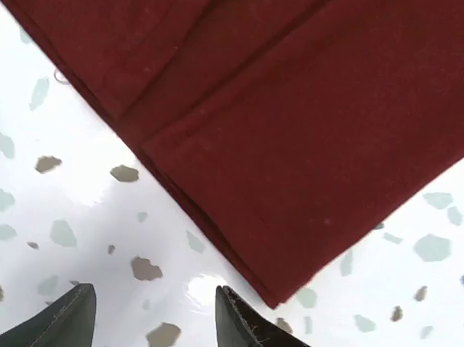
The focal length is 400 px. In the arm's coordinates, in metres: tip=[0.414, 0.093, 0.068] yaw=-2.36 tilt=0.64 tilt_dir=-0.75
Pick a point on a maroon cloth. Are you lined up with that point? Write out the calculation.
Maroon cloth: at (292, 108)
Going straight down, the gripper lands at: (161, 253)
Offset right in the image ≈ 0.063 m
Offset up in the image ≈ 0.072 m
Image right, in the arm's axes = (cos(yaw), sin(yaw)) = (cos(-2.36), sin(-2.36)) = (-0.710, -0.704)
Image up, in the arm's axes = (-sin(yaw), cos(yaw)) = (0.704, -0.710)
Move = offset right × image right + offset up × image up = 0.063 × (-0.710, -0.704) + 0.072 × (0.704, -0.710) = (0.006, -0.095) m
New position = tip + move = (0.414, 0.093) + (0.006, -0.095) = (0.420, -0.002) m
Length of the move = √(0.006² + (-0.095)²) = 0.095 m
Lined up (within 0.02 m)? 0.095 ≥ 0.02, so no
